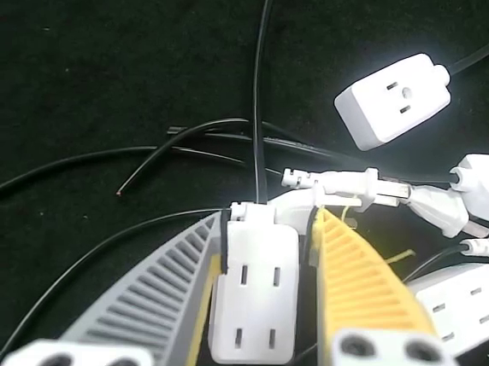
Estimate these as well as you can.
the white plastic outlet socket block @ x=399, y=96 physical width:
2.9 centimeters
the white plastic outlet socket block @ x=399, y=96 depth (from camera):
17.4 centimeters
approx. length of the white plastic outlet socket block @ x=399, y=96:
5.6 centimeters
